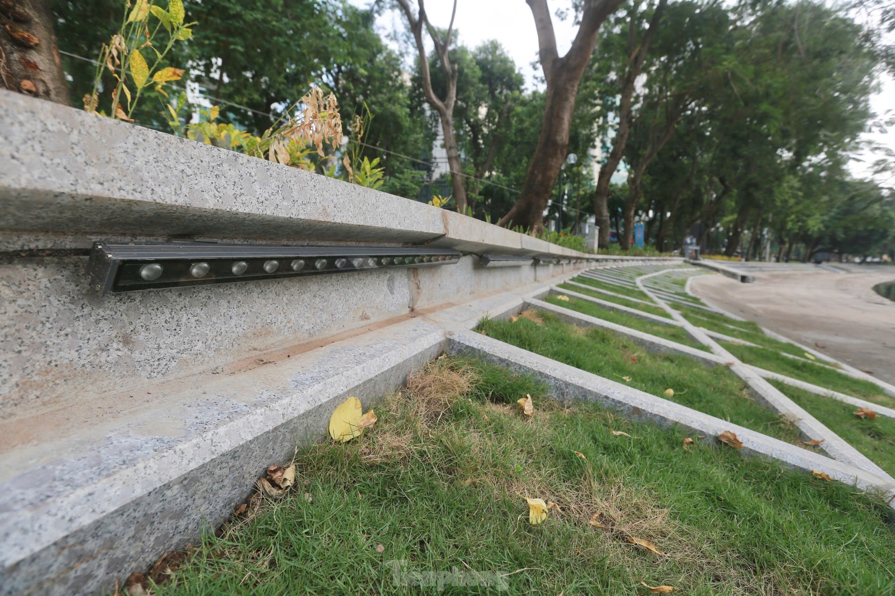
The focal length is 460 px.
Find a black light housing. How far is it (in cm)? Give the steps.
Position in the image: (238, 263)
Edge pixels: (88, 269), (461, 255)
Apparent span = sqrt((461 - 88)**2 + (269 - 255)**2) = 373 px
Real span ~ 60.1 cm
Distance = focal length * real span / apparent span = 460 * 60.1 / 373 = 74.1 cm
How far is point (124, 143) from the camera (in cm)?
63.1
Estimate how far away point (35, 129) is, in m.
0.566
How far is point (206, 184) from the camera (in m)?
0.716
